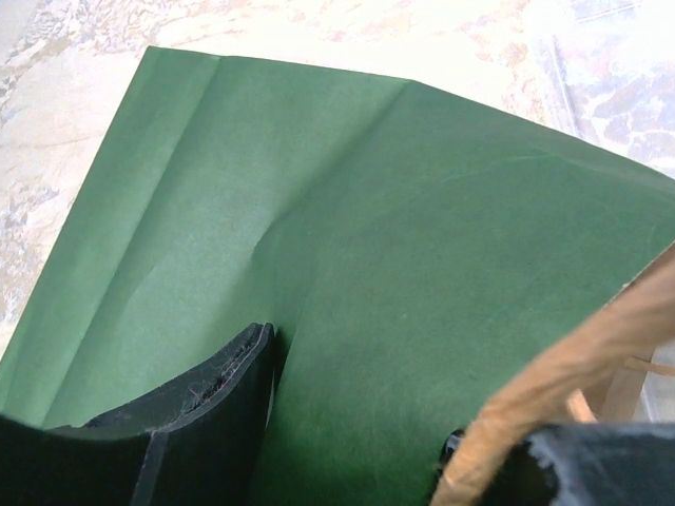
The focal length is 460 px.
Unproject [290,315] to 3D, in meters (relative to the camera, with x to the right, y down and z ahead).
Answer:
(-0.014, 0.019, 0.137)

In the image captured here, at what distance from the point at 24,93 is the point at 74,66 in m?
0.057

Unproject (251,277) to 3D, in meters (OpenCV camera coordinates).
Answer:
(-0.035, 0.010, 0.186)

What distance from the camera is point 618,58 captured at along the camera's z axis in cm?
28.1

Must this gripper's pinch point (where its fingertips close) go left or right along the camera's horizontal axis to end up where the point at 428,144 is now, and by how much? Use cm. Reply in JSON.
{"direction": "right", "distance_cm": 3.6}

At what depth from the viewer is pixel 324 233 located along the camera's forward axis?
155 millimetres

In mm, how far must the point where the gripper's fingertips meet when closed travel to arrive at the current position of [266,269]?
43

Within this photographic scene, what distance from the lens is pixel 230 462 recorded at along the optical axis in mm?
90

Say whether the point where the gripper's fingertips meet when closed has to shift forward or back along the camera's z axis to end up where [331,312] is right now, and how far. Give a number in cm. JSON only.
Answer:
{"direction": "back", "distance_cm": 2.5}

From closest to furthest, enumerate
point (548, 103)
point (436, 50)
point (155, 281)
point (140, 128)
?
point (155, 281) < point (140, 128) < point (548, 103) < point (436, 50)

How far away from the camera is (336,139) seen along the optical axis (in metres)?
0.192

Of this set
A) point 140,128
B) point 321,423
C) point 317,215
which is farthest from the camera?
point 140,128

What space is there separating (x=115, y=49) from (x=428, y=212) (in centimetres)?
38.7

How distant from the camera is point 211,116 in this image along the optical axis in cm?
22.7

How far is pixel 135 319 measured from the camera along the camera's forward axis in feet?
0.682

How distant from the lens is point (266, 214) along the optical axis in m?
0.198

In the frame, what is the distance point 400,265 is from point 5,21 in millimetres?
527

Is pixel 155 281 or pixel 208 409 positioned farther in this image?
pixel 155 281

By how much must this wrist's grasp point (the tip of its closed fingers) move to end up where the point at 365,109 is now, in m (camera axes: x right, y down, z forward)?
(0.016, -0.086, 0.044)

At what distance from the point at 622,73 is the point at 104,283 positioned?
0.324 metres

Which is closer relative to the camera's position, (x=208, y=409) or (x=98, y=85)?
(x=208, y=409)

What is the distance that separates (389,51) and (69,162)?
0.284 metres

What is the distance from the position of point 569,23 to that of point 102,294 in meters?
0.325

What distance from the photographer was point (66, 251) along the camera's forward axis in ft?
0.779

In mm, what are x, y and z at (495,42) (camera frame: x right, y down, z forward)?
(107, -143, 306)

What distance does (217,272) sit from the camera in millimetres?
199
